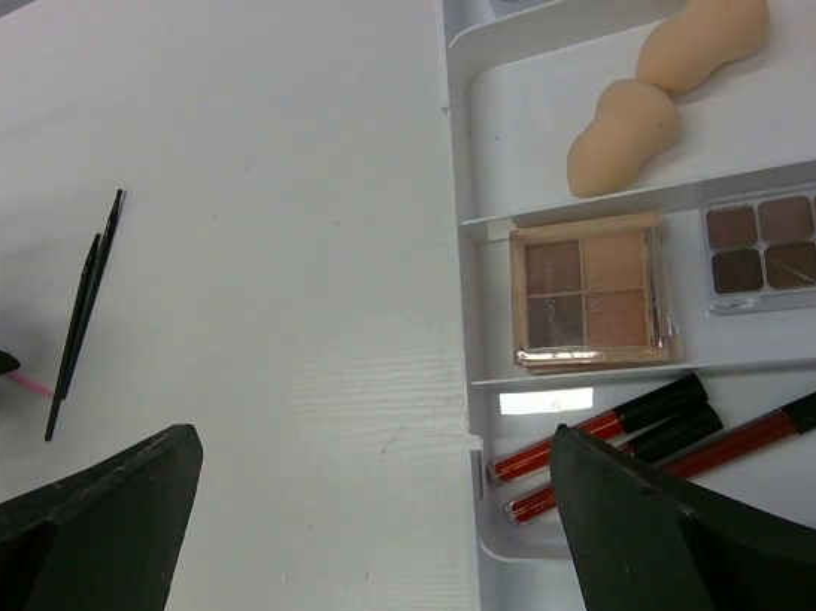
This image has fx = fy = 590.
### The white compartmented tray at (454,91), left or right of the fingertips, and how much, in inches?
right: 1.7 in

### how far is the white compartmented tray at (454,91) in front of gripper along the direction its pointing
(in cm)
about 22.3 cm

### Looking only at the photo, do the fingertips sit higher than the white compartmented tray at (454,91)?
no

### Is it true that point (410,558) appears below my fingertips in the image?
yes

